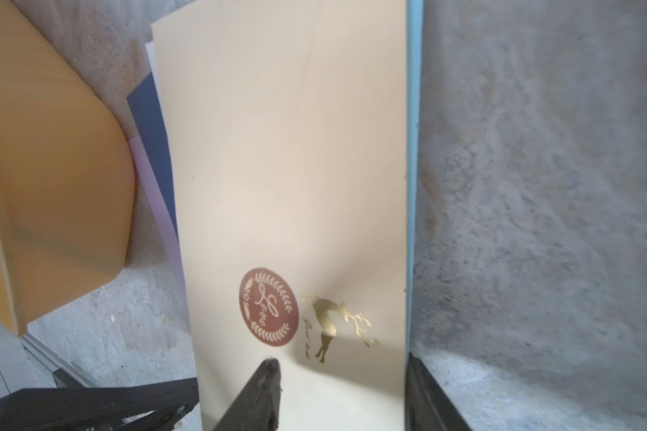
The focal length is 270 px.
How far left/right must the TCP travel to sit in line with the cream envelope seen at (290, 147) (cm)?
1.8 cm to the left.

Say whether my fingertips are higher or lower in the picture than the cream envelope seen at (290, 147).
Lower.

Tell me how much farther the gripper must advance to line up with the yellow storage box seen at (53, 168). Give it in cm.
~7.4 cm.

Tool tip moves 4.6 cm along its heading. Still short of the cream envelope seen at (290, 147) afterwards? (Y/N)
N.

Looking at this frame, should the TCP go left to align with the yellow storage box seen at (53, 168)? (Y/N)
Y.

